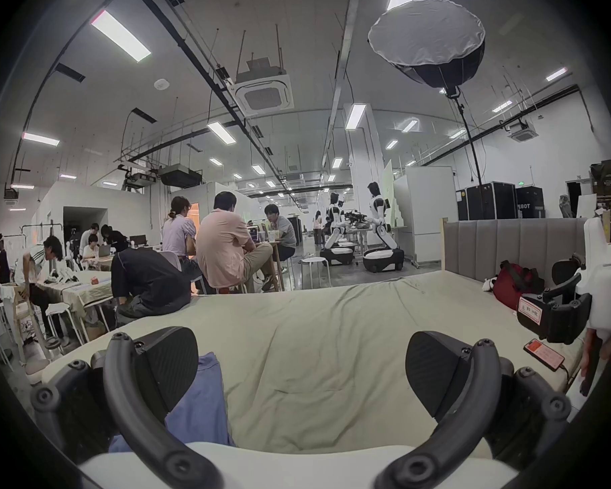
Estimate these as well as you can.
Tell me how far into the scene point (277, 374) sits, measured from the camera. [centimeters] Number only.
43.7
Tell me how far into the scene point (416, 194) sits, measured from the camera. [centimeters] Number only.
282.8
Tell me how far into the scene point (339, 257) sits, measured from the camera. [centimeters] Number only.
381.6
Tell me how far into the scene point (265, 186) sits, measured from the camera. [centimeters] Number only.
706.1
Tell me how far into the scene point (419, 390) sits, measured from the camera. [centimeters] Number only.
6.6
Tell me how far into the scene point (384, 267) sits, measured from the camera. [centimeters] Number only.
293.3
